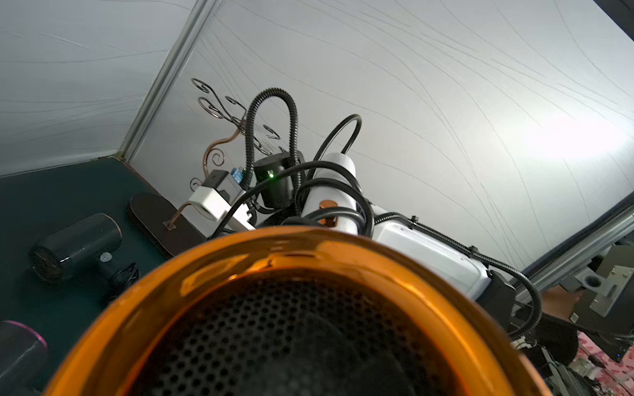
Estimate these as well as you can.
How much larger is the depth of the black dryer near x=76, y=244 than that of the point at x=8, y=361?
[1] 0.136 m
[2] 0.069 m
1

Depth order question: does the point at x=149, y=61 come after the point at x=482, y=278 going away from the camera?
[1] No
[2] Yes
2

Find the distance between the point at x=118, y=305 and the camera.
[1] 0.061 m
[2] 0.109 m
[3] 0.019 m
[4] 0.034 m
1

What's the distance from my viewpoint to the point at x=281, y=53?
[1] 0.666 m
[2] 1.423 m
1

